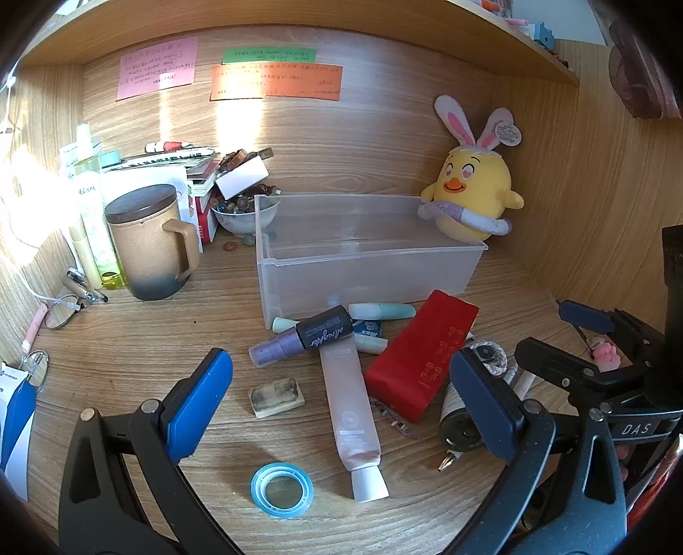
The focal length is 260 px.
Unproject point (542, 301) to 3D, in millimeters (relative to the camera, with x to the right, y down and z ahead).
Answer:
(318, 39, 325)

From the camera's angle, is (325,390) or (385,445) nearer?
(385,445)

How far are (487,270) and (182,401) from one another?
1.407 ft

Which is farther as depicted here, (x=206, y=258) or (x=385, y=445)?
(x=206, y=258)

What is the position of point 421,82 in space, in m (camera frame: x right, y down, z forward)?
(0.143, -0.352, 0.363)

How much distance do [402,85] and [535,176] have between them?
28.4 cm

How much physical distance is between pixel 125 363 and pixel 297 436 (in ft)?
0.592

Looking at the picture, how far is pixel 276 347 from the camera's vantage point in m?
0.202

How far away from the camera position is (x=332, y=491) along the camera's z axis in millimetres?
131

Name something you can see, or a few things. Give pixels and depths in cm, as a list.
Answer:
- purple spray bottle [303,340]: 20.4 cm
- brown mug [147,248]: 21.1 cm
- pink tube [348,401]: 17.4 cm
- red box [423,354]: 20.1 cm
- eraser [276,396]: 17.8 cm
- yellow plush chick [474,201]: 37.1 cm

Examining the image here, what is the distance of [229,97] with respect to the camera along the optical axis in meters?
0.311

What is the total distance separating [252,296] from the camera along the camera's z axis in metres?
0.282

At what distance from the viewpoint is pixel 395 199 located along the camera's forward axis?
0.382 m

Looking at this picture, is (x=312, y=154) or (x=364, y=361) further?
(x=312, y=154)

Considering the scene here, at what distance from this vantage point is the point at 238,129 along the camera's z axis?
350 mm

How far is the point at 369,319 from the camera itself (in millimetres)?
261

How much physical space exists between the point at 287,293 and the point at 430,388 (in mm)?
144

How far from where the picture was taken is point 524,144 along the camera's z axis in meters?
0.347
